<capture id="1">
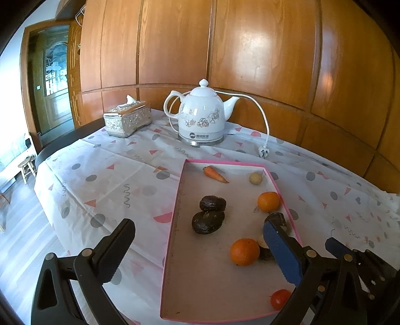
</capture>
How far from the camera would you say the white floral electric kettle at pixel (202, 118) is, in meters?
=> 0.409 m
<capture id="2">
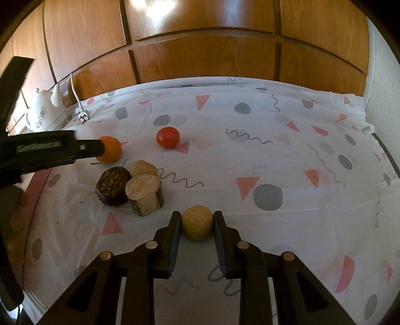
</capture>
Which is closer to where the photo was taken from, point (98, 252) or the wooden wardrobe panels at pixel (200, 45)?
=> point (98, 252)
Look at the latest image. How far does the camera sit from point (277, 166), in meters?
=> 0.158 m
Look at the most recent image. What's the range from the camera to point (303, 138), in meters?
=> 0.189 m
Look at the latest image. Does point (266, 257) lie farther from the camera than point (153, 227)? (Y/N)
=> N
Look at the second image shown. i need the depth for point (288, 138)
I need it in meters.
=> 0.191 m
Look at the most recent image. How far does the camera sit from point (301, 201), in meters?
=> 0.124 m
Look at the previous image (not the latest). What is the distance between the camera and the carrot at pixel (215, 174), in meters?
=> 0.321 m
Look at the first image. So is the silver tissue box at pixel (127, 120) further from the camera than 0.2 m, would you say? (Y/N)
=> Y
